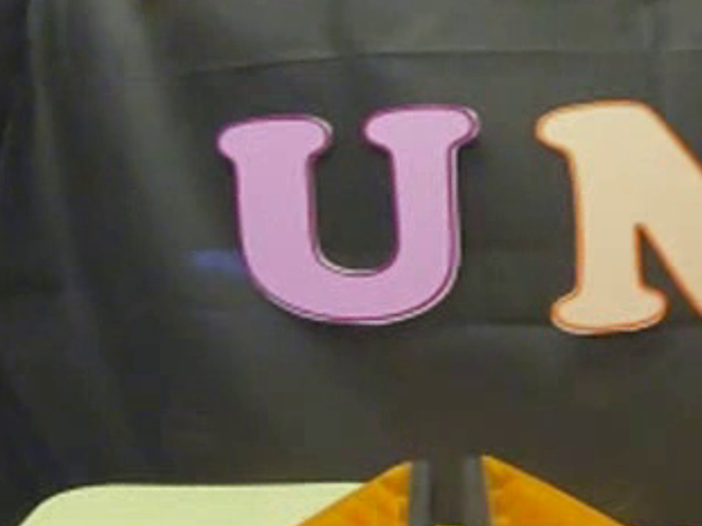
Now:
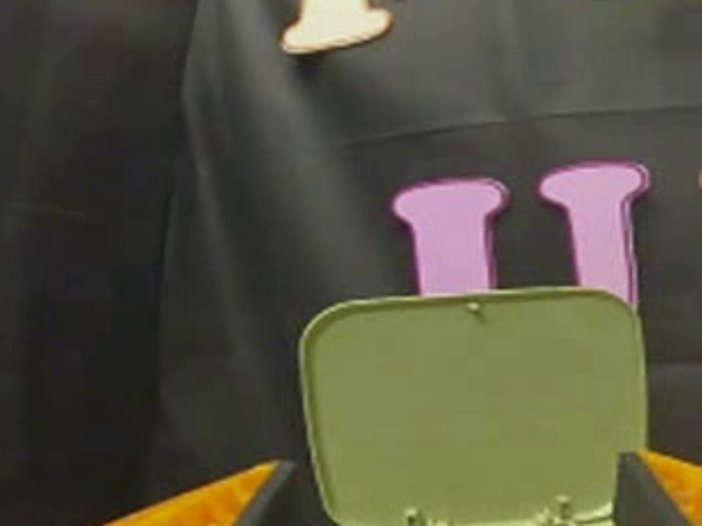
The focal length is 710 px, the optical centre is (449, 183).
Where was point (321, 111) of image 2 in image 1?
[158, 42]
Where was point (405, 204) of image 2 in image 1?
[230, 141]
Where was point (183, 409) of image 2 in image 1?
[10, 352]
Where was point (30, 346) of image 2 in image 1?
out of view
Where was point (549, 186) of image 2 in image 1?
[375, 127]
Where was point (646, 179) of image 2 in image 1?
[476, 125]
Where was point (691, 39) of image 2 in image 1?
out of view
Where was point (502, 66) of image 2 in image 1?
[341, 0]
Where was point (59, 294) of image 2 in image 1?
out of view
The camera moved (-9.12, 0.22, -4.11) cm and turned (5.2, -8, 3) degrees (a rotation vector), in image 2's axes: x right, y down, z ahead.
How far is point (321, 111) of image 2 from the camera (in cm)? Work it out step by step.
In image 1: (158, 42)
Lens distortion: too large to triangulate
Depth ≈ 95.7 cm
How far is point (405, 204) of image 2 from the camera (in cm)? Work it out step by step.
In image 1: (230, 141)
Lens distortion: too large to triangulate
Depth ≈ 87.2 cm
